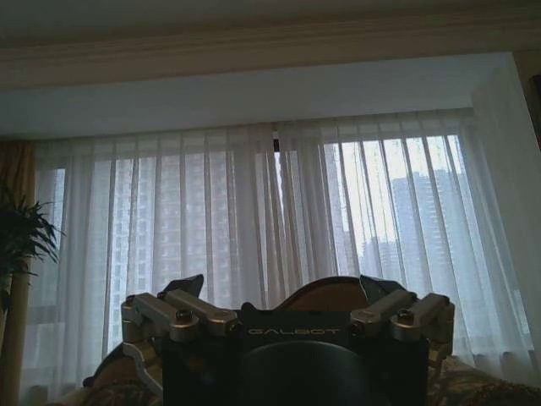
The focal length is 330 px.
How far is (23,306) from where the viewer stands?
234.7cm

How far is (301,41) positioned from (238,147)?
3.460 ft

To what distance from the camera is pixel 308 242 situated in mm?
2509

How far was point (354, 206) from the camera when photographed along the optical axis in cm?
255.8

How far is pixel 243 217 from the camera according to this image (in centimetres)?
254.4

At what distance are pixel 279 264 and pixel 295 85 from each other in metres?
1.255

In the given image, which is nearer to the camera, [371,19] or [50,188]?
[371,19]

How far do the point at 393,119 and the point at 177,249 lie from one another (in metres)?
2.035

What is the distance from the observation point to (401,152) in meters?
2.659

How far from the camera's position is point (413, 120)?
2731mm

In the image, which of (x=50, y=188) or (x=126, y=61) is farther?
(x=50, y=188)

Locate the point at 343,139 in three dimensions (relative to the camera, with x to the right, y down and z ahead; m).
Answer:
(0.633, -0.540, 2.713)

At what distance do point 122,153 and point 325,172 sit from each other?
166.1 cm

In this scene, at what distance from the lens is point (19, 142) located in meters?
2.576

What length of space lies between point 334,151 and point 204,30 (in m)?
1.358

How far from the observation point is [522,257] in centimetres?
184.8

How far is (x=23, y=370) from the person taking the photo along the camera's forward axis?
7.538ft

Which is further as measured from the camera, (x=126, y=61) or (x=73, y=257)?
(x=73, y=257)

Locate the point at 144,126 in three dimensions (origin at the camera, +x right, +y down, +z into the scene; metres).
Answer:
(-0.917, -0.588, 2.472)

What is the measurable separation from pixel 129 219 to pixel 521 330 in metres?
2.962

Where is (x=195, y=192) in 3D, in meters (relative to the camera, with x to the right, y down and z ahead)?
(-0.554, -0.098, 2.594)
